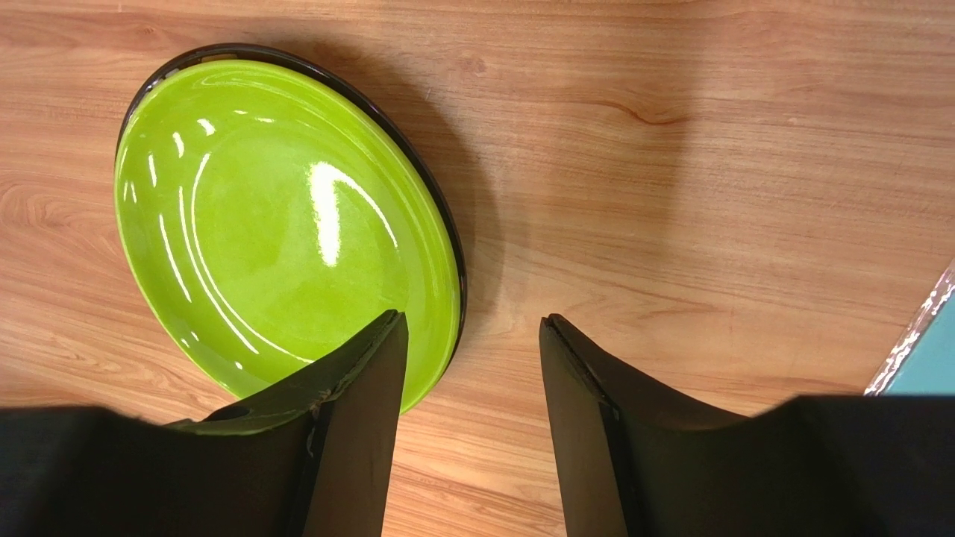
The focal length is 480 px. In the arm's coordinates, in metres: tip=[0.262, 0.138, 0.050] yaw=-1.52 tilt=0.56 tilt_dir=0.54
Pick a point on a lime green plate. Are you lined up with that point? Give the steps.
Lime green plate: pixel (280, 224)
Where the gripper would land: (500, 273)
Gap right in the picture ≈ -0.091 m
Gap up in the picture ≈ 0.016 m
Picture right, in the arm's axes = (cos(yaw), sin(yaw)) = (cos(-1.52), sin(-1.52)) = (0.051, -0.999)
Picture up, in the arm's axes = (-sin(yaw), cos(yaw)) = (0.999, 0.051)
Move = gap right · picture right + gap up · picture up = -0.091 · (0.051, -0.999) + 0.016 · (0.999, 0.051) = (0.011, 0.092) m
Goal = tip + move = (0.262, 0.138) + (0.011, 0.092) = (0.273, 0.230) m
Length of the move = √(0.011² + 0.092²) = 0.093 m
Lined up (within 0.02 m)? 0.093 ≥ 0.02, so no
